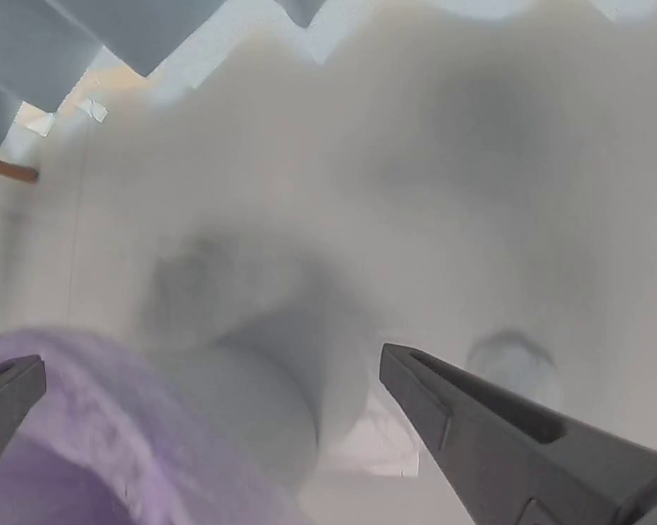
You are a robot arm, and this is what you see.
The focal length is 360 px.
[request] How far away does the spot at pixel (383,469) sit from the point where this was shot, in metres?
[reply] approx. 0.34 m
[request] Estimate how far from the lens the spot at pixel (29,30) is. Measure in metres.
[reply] approx. 0.31 m
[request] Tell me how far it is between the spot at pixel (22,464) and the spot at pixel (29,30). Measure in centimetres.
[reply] approx. 50 cm
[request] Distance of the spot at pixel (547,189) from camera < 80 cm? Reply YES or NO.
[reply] YES
